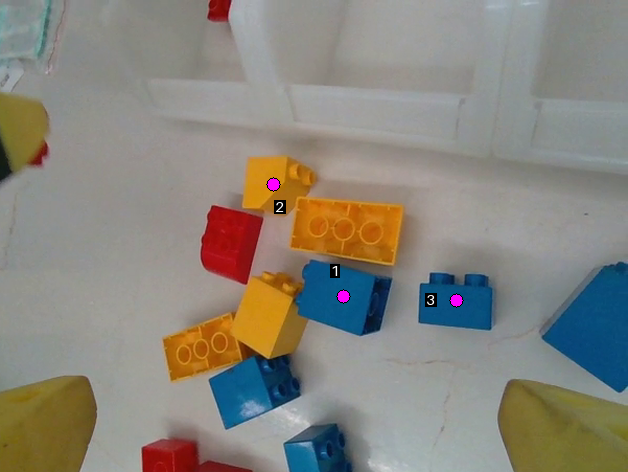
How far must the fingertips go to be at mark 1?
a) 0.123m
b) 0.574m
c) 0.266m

a

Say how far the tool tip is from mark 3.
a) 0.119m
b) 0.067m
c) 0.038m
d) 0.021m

a

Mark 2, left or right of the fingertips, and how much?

0.014m left

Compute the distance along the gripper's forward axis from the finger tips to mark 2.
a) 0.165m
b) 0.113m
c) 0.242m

a

